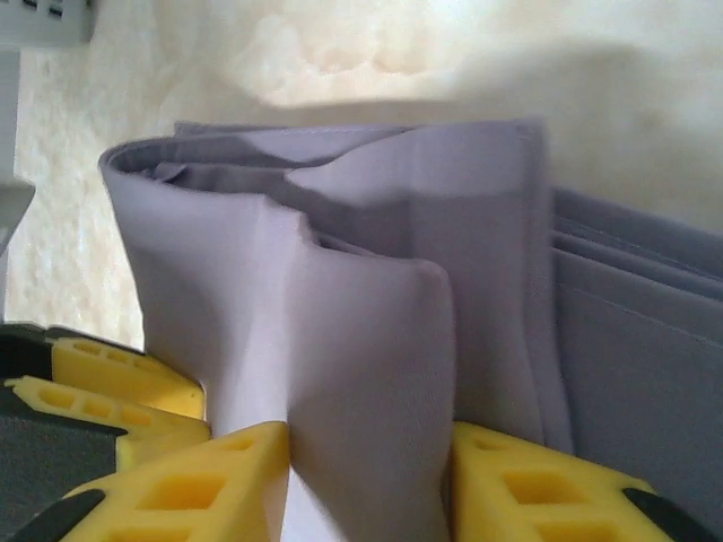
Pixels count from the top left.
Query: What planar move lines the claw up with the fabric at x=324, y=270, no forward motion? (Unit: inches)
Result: 0.3in left; 1.4in up
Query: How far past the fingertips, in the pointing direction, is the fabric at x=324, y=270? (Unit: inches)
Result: 0.5in
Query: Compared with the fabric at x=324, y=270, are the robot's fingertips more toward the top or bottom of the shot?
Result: bottom
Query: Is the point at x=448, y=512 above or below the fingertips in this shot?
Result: below
